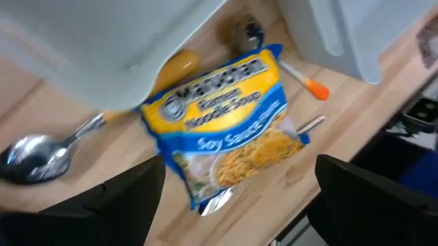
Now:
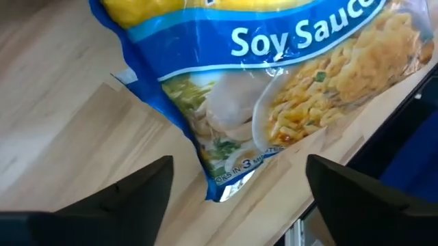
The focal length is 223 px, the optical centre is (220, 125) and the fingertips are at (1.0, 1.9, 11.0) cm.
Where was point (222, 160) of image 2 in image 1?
[197, 191]
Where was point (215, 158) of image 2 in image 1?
[194, 189]
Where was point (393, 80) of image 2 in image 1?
[283, 156]
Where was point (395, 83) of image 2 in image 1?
[286, 157]
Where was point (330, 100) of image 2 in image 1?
[248, 165]
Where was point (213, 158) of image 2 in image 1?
[193, 189]
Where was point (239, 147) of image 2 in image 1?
[205, 185]
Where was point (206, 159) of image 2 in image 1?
[190, 190]
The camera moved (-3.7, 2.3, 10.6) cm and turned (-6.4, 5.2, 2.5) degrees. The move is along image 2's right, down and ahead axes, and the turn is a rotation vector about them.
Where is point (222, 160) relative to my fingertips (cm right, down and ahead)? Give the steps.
Same point in image 1: (197, 191)
Lens distortion: small
Corrected for the turn = (197, 191) rotated by (6.4, -5.2, -2.5) degrees = (180, 167)
Disparity in x = 180 - 222 = -42 px
Pixels from centre = 180 - 220 = -40 px
Depth = (focal length * move right - pixels from centre * move ahead) / disparity = (223 * (-3.7) - (-40) * 10.6) / (-42) = (-825.1 - (-424)) / (-42) = -401.1 / (-42) = 9.6 cm
Right of the camera = (x - centre x) * depth / focal length = (222 - 220) * 9.6 / 223 = 0.1 cm
Down from the camera = (y - centre y) * depth / focal length = (160 - 125) * 9.6 / 223 = 1.5 cm
From the fingertips = (right, down, depth) - fingertips = (0.1, 1.5, 9.6) - (1.0, 1.9, 11.0) = (-0.9, -0.4, -1.4) cm
Is that point where the fingertips would close? yes
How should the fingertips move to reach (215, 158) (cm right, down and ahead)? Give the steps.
Same point in image 1: (194, 189)
Lens distortion: small
Corrected for the turn = (194, 189) rotated by (6.4, -5.2, -2.5) degrees = (176, 165)
Disparity in x = 176 - 215 = -39 px
Pixels from centre = 176 - 220 = -44 px
Depth = (focal length * move right - pixels from centre * move ahead) / disparity = (223 * (-3.7) - (-44) * 10.6) / (-39) = (-825.1 - (-466.4)) / (-39) = -358.7 / (-39) = 9.2 cm
Right of the camera = (x - centre x) * depth / focal length = (215 - 220) * 9.2 / 223 = -0.2 cm
Down from the camera = (y - centre y) * depth / focal length = (158 - 125) * 9.2 / 223 = 1.4 cm
From the fingertips = (right, down, depth) - fingertips = (-0.2, 1.4, 9.2) - (1.0, 1.9, 11.0) = (-1.2, -0.5, -1.8) cm
Is that point where the fingertips would close? maybe
